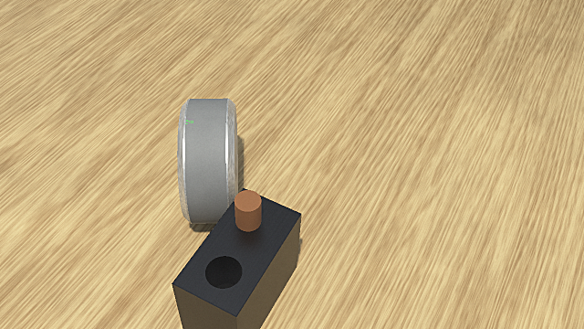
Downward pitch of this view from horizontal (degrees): 49
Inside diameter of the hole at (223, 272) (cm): 2.0
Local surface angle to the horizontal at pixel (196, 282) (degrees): 0
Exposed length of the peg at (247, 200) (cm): 1.9
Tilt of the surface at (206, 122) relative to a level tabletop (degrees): 6
